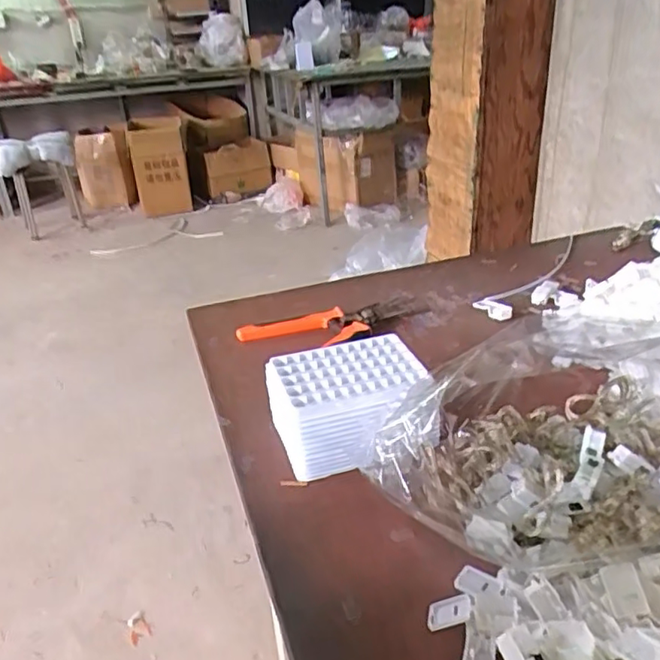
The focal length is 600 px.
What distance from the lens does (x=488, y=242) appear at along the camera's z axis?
1.551m

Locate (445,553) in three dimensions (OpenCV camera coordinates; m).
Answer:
(0.081, 0.156, 0.421)

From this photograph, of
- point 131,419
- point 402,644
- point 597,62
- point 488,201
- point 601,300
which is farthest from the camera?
point 131,419

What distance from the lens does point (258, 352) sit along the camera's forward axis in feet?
2.275

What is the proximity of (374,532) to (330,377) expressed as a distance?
0.440ft

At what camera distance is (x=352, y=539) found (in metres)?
0.444

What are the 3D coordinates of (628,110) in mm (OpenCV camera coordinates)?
(559, -410, 1128)

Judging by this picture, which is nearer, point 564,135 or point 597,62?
point 597,62

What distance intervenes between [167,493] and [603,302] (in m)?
1.257

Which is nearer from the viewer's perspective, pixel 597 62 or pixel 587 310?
pixel 587 310

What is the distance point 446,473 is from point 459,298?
0.385m

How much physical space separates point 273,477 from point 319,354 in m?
0.115

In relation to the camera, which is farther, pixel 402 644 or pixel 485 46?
pixel 485 46

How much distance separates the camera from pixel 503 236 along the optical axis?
1.546 metres

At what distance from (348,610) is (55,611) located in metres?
1.001

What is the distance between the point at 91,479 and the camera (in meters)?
1.658

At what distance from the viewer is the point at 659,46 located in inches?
40.42

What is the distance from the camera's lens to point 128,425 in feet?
6.165

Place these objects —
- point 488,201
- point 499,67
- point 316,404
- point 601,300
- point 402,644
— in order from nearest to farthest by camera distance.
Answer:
point 402,644 < point 316,404 < point 601,300 < point 499,67 < point 488,201

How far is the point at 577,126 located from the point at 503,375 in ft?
2.801

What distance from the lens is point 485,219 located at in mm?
1512

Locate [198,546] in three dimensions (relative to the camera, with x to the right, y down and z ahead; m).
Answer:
(-0.305, 0.501, 1.393)

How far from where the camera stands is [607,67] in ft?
3.917
